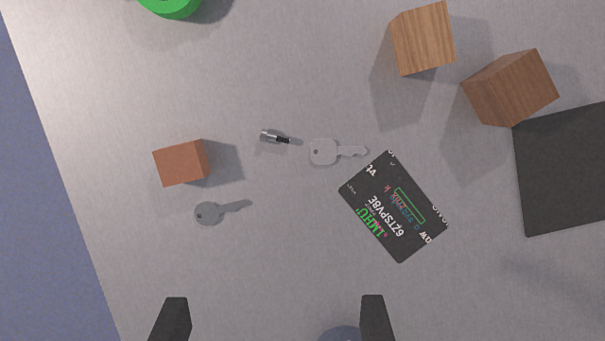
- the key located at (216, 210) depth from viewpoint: 29.2 centimeters
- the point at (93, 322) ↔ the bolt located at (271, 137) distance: 102.2 centimeters
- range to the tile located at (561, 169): 29.1 centimeters
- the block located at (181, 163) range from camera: 26.5 centimeters
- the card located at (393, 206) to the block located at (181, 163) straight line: 17.2 centimeters
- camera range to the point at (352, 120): 28.4 centimeters
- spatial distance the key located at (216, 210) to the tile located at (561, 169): 28.4 centimeters
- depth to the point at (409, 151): 28.9 centimeters
